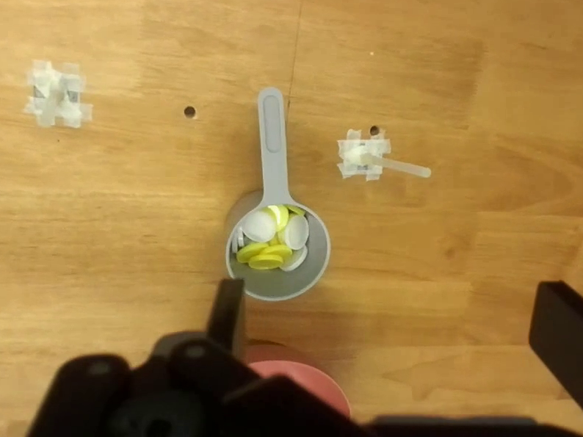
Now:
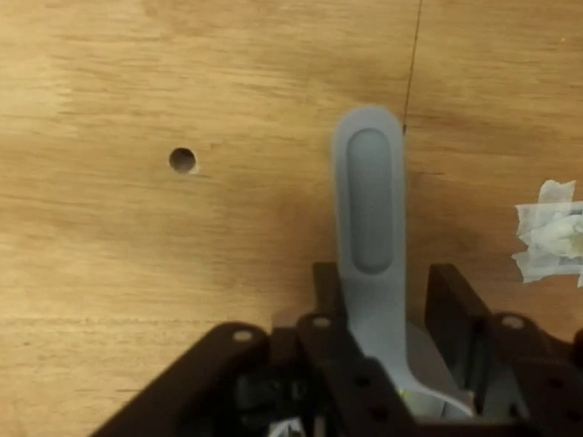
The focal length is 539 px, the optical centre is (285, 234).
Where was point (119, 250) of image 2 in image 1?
[154, 155]
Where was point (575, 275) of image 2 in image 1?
[364, 175]
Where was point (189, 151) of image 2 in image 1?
[193, 108]
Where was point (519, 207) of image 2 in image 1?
[338, 141]
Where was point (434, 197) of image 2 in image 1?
[302, 135]
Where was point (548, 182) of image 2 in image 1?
[350, 130]
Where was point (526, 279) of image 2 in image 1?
[344, 176]
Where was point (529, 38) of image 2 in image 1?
[338, 67]
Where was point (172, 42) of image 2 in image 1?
[190, 58]
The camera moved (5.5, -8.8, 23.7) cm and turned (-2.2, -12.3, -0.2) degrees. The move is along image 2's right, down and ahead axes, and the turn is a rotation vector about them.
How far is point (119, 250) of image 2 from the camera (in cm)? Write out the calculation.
Match in image 1: (154, 155)
Lens distortion: small
With the camera's turn undone = (154, 155) rotated by (2.2, 12.3, 0.2) degrees = (272, 136)
Shift in x = 272 - 119 = 153 px
Pixels from centre = 272 - 285 = -13 px
Depth = (focal length × move right - pixels from centre × move ahead) / shift = (539 × 5.5 - (-13) × 23.7) / 153 = (2964.5 - (-308.1)) / 153 = 3272.6 / 153 = 21.4 cm
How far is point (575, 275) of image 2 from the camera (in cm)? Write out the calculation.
Match in image 1: (364, 175)
Lens distortion: small
With the camera's turn undone = (364, 175) rotated by (2.2, 12.3, 0.2) degrees = (489, 150)
Shift in y = 150 - 275 = -125 px
Pixels from centre = 150 - 234 = -84 px
Depth = (focal length × move down - pixels from centre × move ahead) / shift = (539 × (-8.8) - (-84) × 23.7) / (-125) = (-4743.2 - (-1990.8)) / (-125) = -2752.4 / (-125) = 22.0 cm
